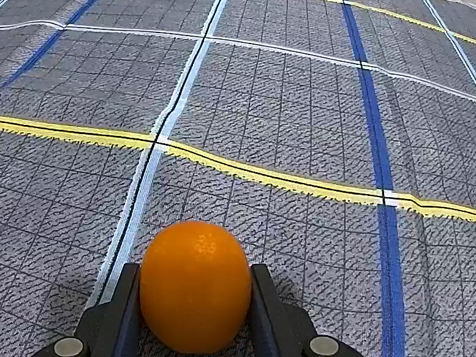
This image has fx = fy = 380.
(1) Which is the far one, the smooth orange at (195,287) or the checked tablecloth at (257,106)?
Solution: The checked tablecloth
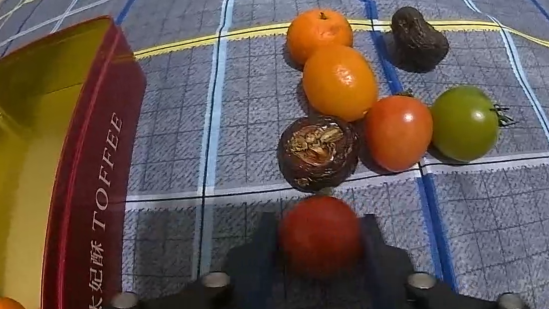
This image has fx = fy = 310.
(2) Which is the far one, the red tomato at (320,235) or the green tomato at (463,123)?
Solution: The green tomato
